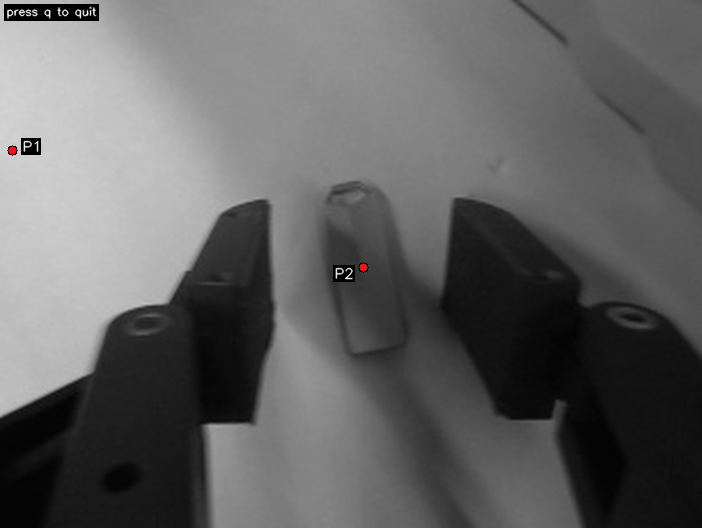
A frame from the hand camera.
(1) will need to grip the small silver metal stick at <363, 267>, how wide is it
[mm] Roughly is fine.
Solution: 16
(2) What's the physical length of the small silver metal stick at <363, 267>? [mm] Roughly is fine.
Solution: 39
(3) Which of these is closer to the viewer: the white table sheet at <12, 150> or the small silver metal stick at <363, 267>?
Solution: small silver metal stick
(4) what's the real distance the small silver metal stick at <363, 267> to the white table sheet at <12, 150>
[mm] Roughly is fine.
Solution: 102
